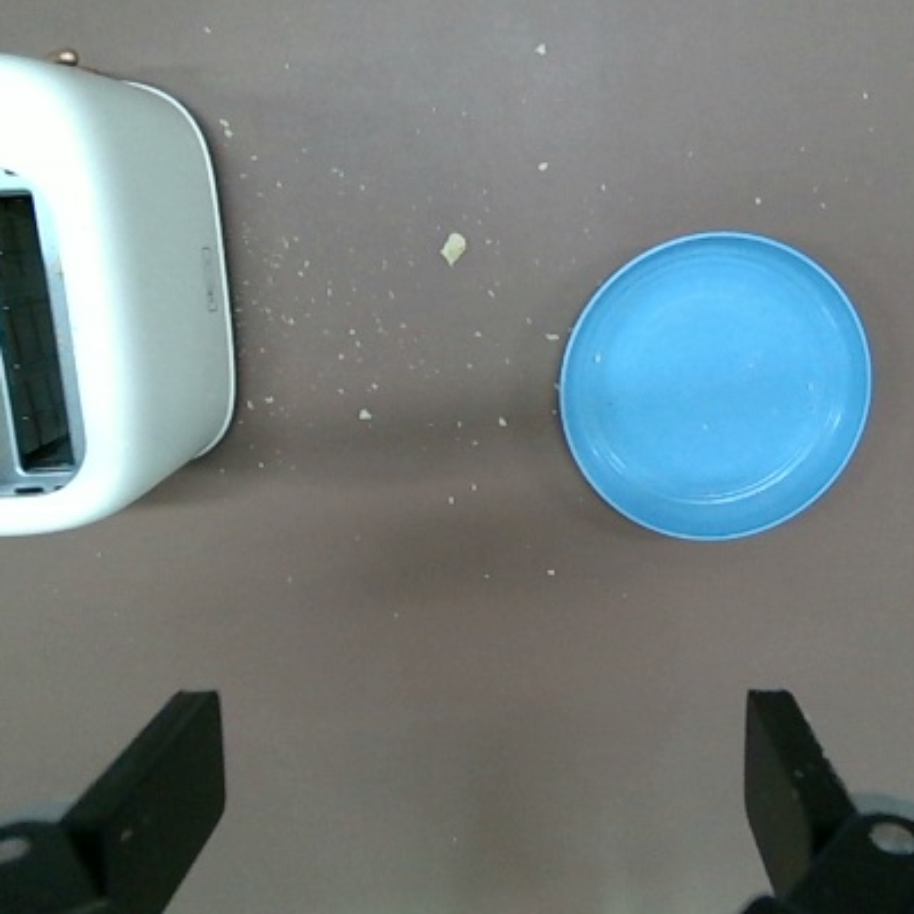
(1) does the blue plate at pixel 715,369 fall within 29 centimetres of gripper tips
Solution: No
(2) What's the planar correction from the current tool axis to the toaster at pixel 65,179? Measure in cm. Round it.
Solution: It's 20 centimetres left and 13 centimetres up in the gripper's frame.
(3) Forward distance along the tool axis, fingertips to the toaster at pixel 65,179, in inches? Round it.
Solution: 9 inches forward.
